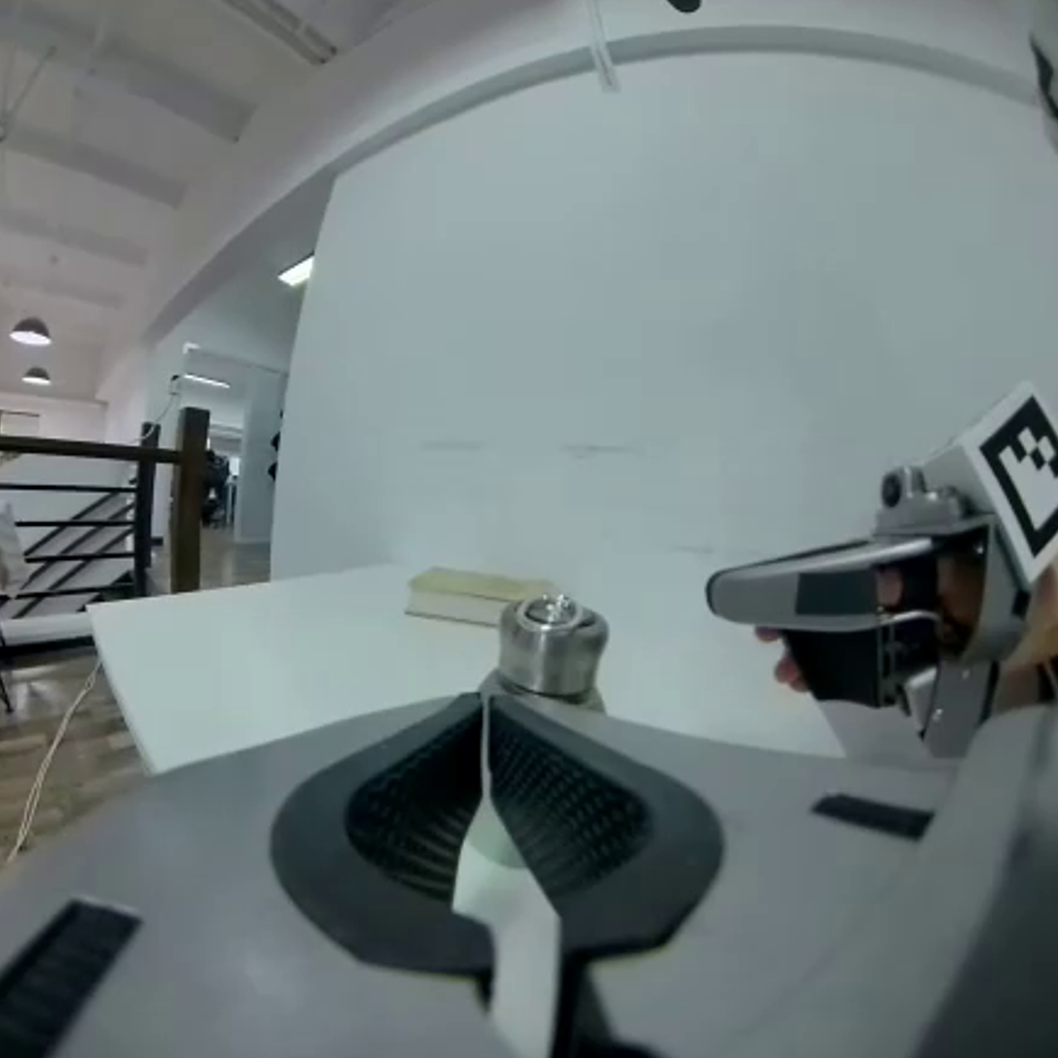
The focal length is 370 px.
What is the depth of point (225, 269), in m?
1.714
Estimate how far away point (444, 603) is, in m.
0.528
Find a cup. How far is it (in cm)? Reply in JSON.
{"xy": [547, 642], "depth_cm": 15.4}
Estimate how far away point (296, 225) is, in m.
1.387
